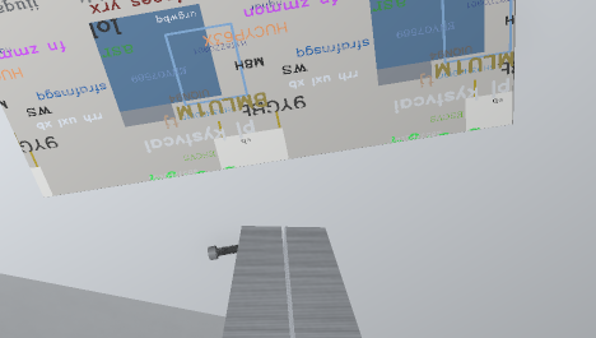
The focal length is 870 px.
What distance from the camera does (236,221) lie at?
0.582 m

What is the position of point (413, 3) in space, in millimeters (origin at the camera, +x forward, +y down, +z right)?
(410, -78, 54)

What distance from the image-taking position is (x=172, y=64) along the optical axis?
42.2 centimetres

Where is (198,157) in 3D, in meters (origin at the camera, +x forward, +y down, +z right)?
(0.462, -0.006, -0.054)

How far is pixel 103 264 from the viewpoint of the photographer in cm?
60.0

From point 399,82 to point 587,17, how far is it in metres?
0.132

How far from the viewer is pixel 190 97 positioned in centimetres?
43.6

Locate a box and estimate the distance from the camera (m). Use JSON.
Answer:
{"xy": [231, 0], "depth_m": 0.401}

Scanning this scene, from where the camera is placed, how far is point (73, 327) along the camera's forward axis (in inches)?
74.07

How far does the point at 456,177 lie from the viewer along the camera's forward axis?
1.868 ft

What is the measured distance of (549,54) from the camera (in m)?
0.510

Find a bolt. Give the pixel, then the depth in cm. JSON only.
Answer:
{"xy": [220, 251], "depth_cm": 59.0}

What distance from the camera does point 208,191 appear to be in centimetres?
56.2
